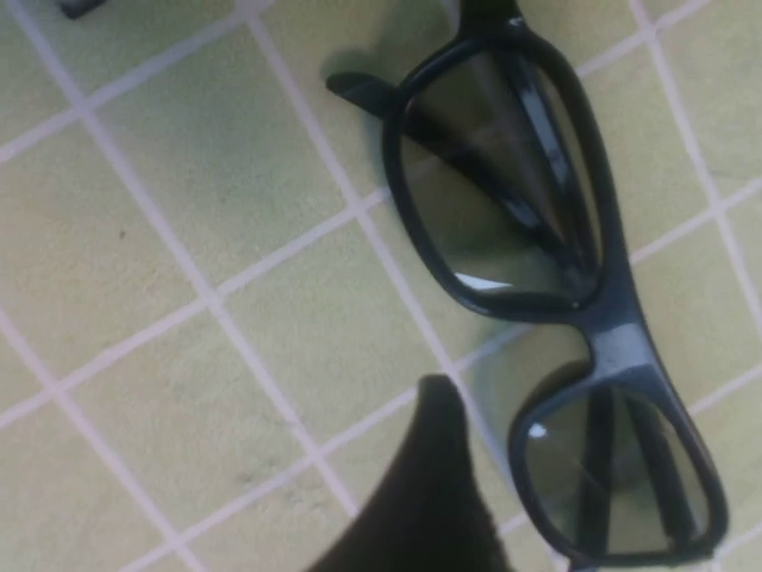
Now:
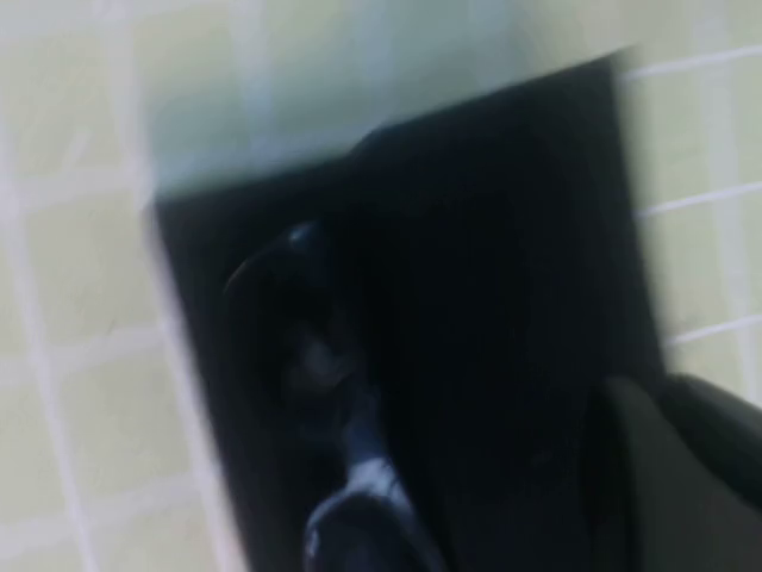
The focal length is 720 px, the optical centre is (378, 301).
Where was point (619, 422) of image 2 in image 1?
on the gripper
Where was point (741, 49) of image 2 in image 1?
out of view
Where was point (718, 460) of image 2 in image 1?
on the gripper
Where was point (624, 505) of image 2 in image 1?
on the gripper
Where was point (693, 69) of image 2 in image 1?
out of view
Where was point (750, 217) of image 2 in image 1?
out of view
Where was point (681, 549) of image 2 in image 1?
on the gripper
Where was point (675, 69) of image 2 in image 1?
out of view
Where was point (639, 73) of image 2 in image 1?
out of view
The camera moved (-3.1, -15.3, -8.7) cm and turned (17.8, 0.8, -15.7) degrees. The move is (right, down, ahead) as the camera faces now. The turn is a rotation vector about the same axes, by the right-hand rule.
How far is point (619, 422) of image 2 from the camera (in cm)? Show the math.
Same point in image 1: it moves with the camera, so can't triangulate
Depth by eye ≈ 10.1 cm
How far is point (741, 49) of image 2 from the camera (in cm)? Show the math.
Same point in image 1: out of view, so can't triangulate
Depth by eye ≈ 27.1 cm
